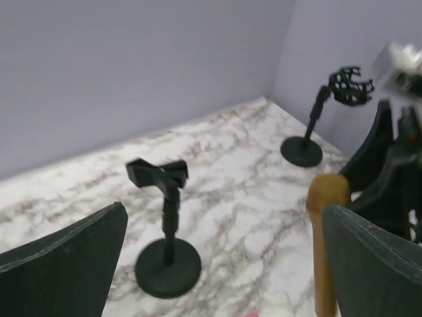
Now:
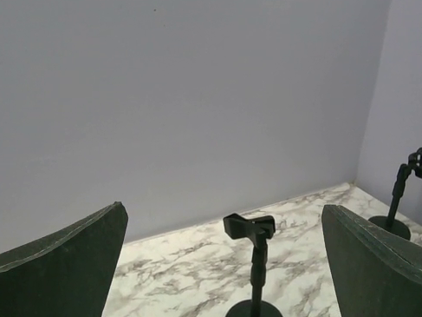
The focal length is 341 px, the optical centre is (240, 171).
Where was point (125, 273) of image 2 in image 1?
[10, 217]
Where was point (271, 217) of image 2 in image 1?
[183, 161]
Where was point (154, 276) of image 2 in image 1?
[49, 219]
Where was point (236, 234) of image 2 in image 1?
[143, 182]
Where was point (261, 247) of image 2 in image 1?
[172, 198]
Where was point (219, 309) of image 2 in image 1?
[130, 251]
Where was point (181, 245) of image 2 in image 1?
[80, 178]
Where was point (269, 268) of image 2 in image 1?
[182, 200]
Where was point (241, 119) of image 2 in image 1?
[144, 25]
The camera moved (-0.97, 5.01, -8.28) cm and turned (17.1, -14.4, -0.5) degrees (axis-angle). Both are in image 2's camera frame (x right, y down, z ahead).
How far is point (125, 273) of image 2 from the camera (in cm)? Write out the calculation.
Match in image 1: (10, 217)
Lens distortion: small
Without the rotation = (10, 217) rotated by (-17.1, 14.4, 0.5) degrees = (105, 314)
Shift in y = 314 - 273 = 41 px
Pixels from centre = 314 - 171 = 143 px
Depth = (focal length * move down - pixels from centre * move ahead) / shift = (341 * 5.01 - 143 * (-8.28)) / 41 = (1708.41 - (-1184.04)) / 41 = 2892.45 / 41 = 70.5 cm
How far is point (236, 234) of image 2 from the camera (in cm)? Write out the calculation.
Match in image 1: (143, 182)
Lens distortion: small
Without the rotation = (143, 182) rotated by (-17.1, 14.4, 0.5) degrees = (228, 286)
Shift in y = 286 - 234 = 52 px
Pixels from centre = 286 - 171 = 115 px
Depth = (focal length * move down - pixels from centre * move ahead) / shift = (341 * 5.01 - 115 * (-8.28)) / 52 = (1708.41 - (-952.2)) / 52 = 2660.61 / 52 = 51.2 cm
